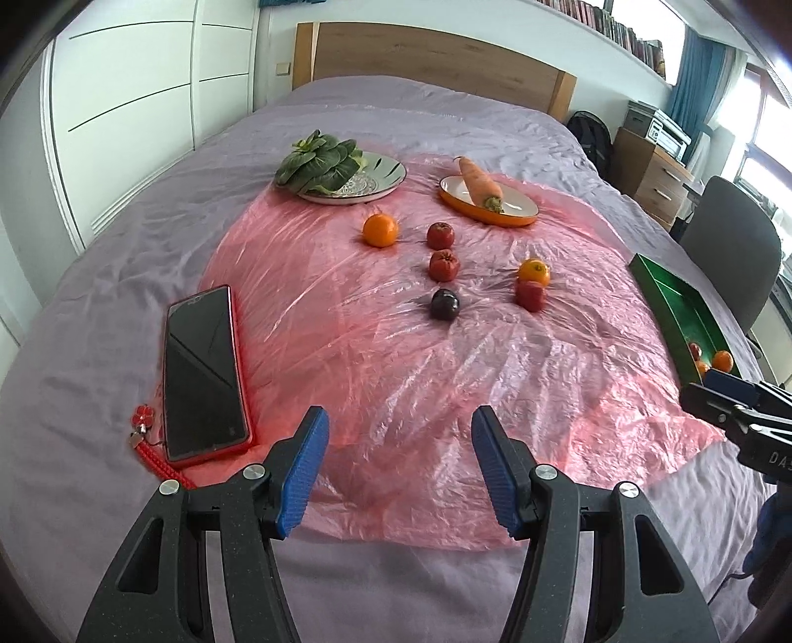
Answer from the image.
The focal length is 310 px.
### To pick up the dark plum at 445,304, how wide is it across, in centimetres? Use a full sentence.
The physical width of the dark plum at 445,304 comes out to 2.7cm.

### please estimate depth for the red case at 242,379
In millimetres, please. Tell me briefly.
The depth of the red case at 242,379 is 199mm.

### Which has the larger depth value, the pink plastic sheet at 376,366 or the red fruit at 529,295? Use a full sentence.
Between the pink plastic sheet at 376,366 and the red fruit at 529,295, the more distant from the lens is the red fruit.

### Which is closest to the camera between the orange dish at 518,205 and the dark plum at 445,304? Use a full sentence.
In the comparison between the orange dish at 518,205 and the dark plum at 445,304, the closer to the camera is the dark plum.

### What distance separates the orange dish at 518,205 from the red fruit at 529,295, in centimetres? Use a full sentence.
A string stretched from the orange dish at 518,205 to the red fruit at 529,295 would measure 26.6cm.

